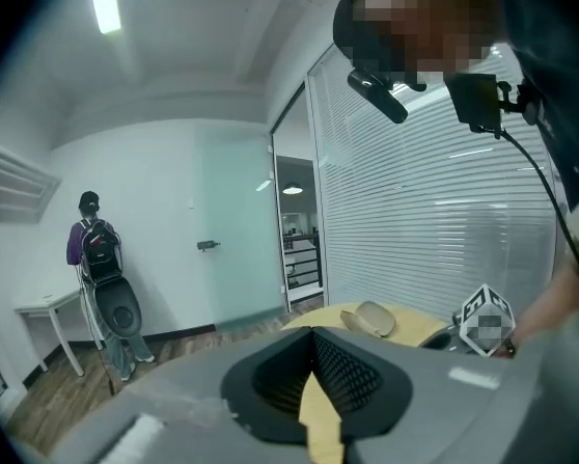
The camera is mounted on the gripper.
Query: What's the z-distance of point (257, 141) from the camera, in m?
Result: roughly 1.770 m
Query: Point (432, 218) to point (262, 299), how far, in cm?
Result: roughly 178.7 cm
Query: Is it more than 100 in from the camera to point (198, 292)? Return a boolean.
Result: false
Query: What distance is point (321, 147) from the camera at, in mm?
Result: roughly 976 mm
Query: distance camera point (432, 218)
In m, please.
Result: roughly 0.448 m
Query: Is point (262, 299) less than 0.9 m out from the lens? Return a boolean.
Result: false
